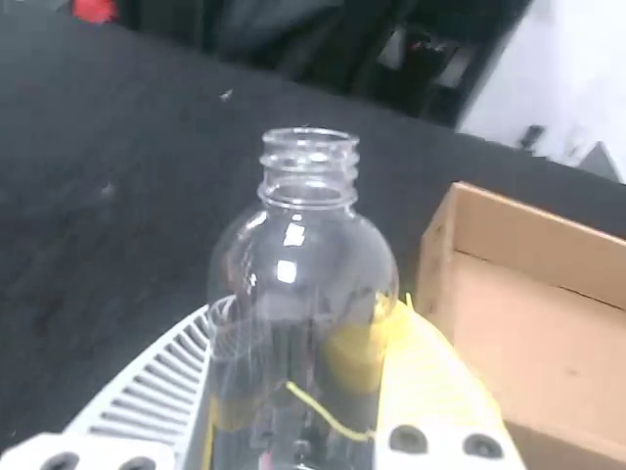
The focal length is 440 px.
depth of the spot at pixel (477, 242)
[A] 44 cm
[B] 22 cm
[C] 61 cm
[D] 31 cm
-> D
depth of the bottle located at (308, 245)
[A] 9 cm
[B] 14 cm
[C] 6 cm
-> A
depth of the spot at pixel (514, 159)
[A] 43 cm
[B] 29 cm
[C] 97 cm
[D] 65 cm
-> A
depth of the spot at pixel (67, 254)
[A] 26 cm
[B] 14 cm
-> A
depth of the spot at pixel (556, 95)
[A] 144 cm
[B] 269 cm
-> A
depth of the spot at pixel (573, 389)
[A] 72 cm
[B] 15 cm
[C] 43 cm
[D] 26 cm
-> D
